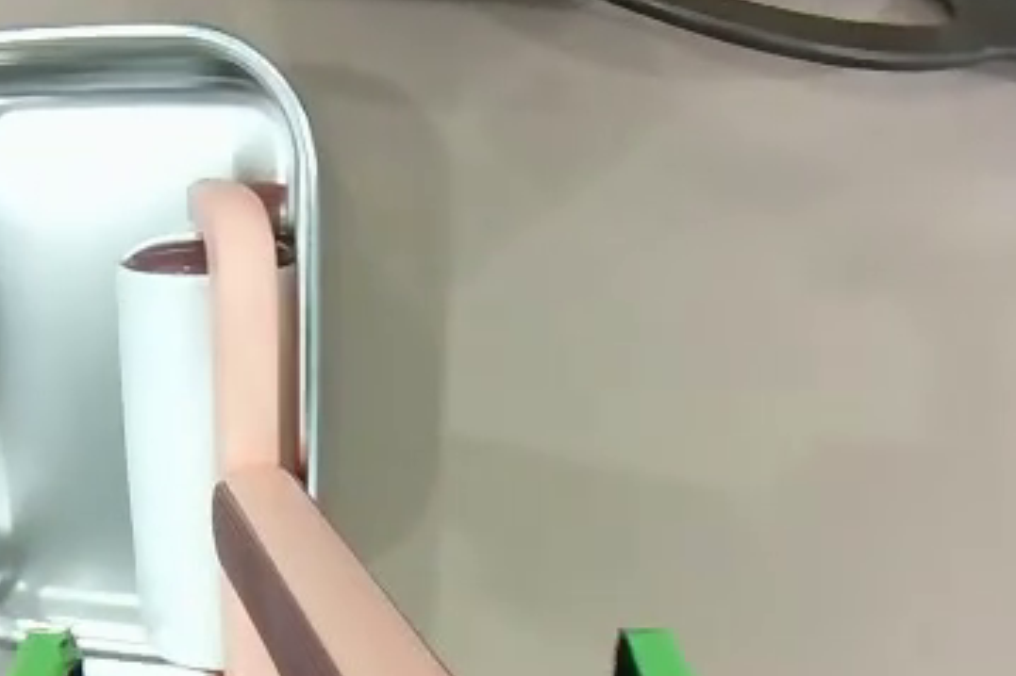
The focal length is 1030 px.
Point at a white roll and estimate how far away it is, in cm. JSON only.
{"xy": [162, 289], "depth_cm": 22.5}
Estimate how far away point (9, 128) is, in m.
0.26
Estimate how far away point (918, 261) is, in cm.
24.9
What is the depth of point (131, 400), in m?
0.24
